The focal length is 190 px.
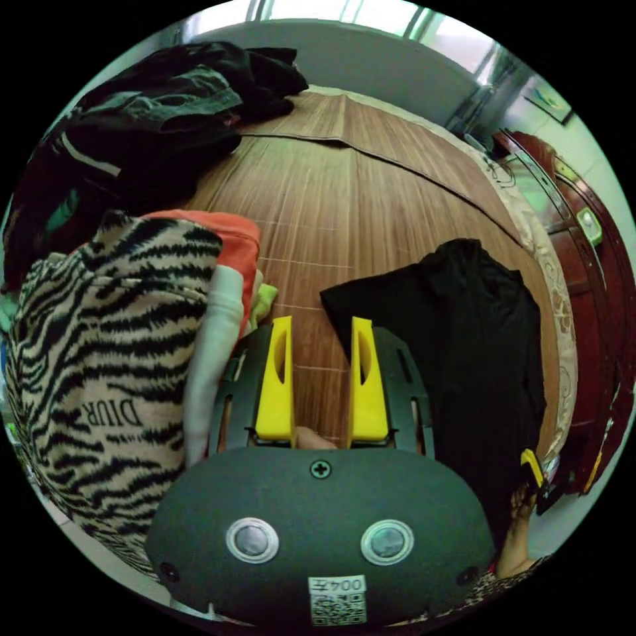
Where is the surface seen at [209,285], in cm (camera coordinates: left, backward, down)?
(6.0, -9.1, -2.1)

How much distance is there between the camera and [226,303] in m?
0.103

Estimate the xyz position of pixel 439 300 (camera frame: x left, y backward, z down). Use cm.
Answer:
(-17.6, -24.0, -3.4)

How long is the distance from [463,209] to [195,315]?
0.567 m

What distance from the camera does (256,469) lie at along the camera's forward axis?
0.044m

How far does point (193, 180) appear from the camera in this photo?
209 millimetres

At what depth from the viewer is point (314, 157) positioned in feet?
0.890

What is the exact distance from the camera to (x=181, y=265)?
0.231 ft

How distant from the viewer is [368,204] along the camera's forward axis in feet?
0.858

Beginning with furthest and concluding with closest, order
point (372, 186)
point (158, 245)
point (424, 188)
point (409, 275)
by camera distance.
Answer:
point (424, 188)
point (372, 186)
point (409, 275)
point (158, 245)

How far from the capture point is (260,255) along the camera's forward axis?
0.693ft

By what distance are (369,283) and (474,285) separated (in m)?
0.224

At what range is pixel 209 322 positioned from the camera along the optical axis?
95mm

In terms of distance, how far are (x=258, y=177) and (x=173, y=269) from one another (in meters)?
0.274

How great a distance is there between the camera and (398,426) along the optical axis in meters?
0.063

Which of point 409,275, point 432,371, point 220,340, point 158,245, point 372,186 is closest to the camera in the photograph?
point 158,245

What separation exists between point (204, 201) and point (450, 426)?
1.596 feet

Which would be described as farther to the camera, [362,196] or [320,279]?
[362,196]

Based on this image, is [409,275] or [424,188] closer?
[409,275]

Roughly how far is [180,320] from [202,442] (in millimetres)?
71

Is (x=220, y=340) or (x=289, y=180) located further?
(x=289, y=180)

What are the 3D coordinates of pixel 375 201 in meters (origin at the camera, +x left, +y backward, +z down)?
(-0.095, -0.267, -0.206)

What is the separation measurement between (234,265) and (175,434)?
113 mm
